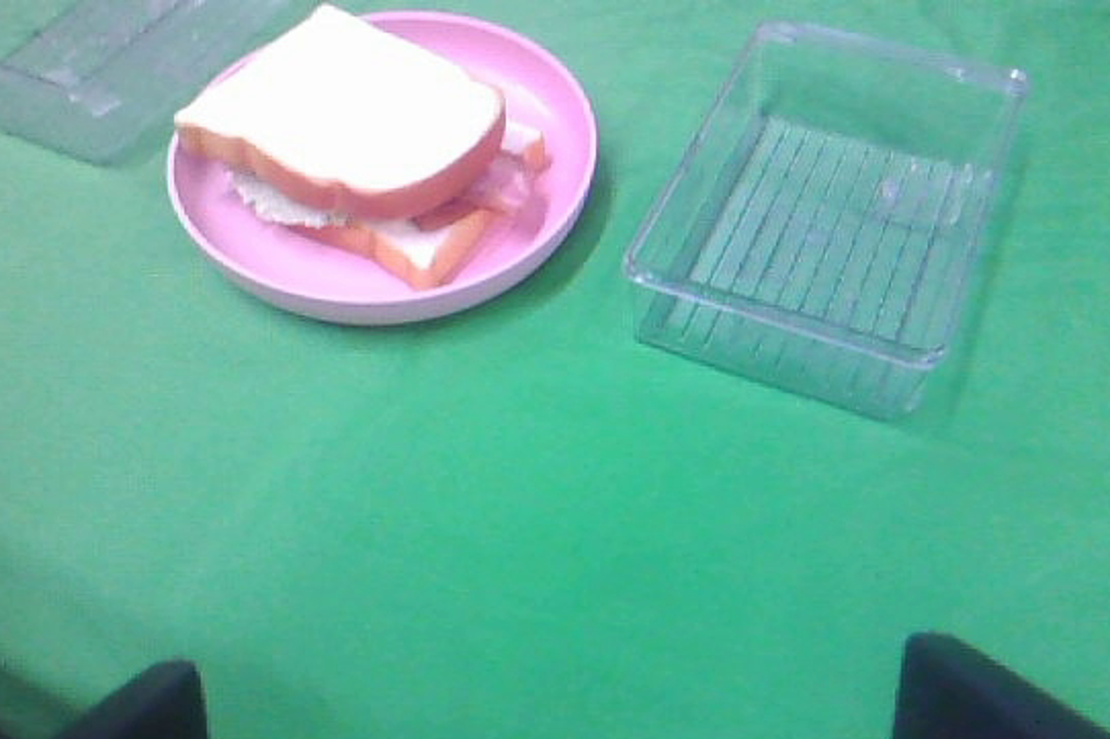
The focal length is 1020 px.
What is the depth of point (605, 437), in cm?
43.0
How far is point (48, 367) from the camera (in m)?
0.457
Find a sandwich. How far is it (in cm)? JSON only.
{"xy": [359, 142], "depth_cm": 46.0}
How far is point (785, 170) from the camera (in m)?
0.517
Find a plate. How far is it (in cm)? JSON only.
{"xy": [310, 277], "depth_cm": 47.8}
